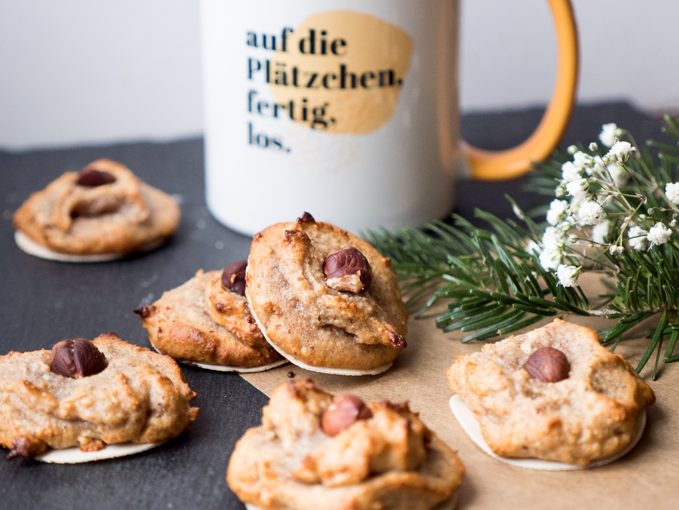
Roughly how long would you say the baked cookie with cracked surface at [552, 396] is? I need it in cm. Use a full sentence.
Answer: Lengthwise, the baked cookie with cracked surface at [552, 396] comes in at around 5.0 centimeters.
Edge to edge, how wide is the whole hazelnut at [76, 358]? I need it in cm. Use a full sentence.
Answer: The real-world width of the whole hazelnut at [76, 358] is close to 1.4 centimeters.
Figure out the length of the round wafer paper disc under cookie at [530, 463]. I need it in cm. Use a full sentence.
Answer: In real life, the round wafer paper disc under cookie at [530, 463] is about 4.5 centimeters long.
